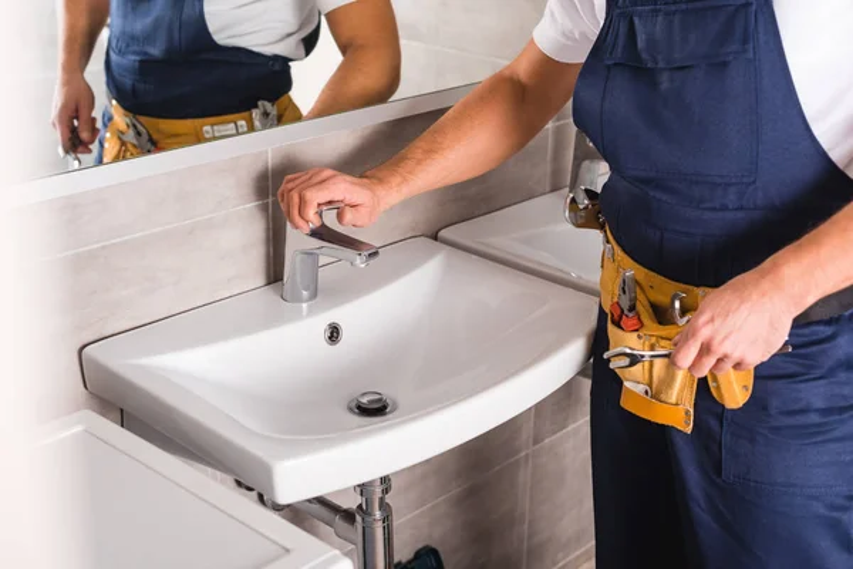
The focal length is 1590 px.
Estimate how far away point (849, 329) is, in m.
1.632
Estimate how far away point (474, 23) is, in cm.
205.1
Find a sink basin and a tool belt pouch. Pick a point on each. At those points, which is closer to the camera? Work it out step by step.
Sink basin: at (309, 379), depth ≈ 183.6 cm
Tool belt pouch: at (654, 333), depth ≈ 164.1 cm
Comparison: 164.1 < 183.6
Answer: tool belt pouch
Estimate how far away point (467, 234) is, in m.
2.110
